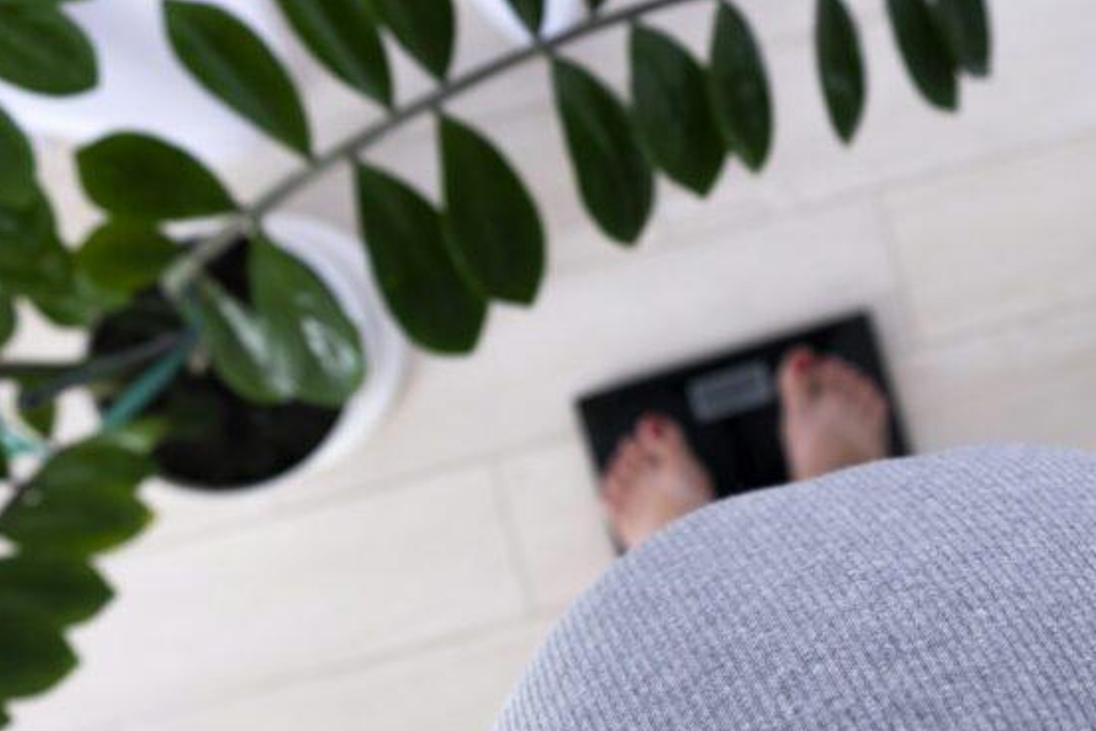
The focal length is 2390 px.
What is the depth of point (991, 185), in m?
2.117
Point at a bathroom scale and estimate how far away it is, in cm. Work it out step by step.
Position in the image: (732, 401)
Edges: (585, 436), (882, 369)
Apparent span = sqrt((882 - 585)^2 + (436 - 369)^2) = 304 px
Actual span: about 27.0 cm
Depth = focal length * actual span / apparent span = 2390 * 27.0 / 304 = 212.3 cm
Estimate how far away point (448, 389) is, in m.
2.118
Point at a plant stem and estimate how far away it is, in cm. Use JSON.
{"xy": [478, 78], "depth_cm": 144.0}
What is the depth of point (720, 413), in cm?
212.5
